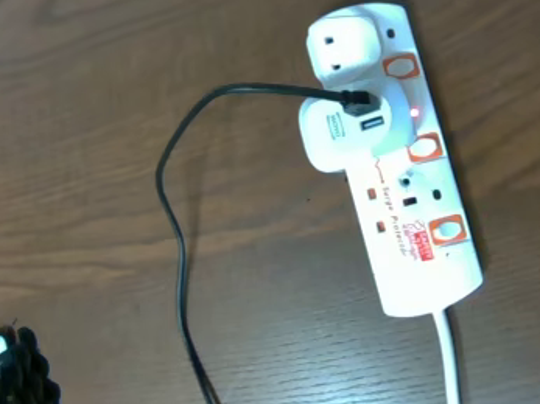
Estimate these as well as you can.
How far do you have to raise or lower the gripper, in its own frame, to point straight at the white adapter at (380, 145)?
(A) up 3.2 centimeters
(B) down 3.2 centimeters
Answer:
(B)
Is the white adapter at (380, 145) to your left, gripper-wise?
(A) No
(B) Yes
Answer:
(A)
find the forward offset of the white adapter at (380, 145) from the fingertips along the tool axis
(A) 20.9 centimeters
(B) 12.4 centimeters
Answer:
(A)
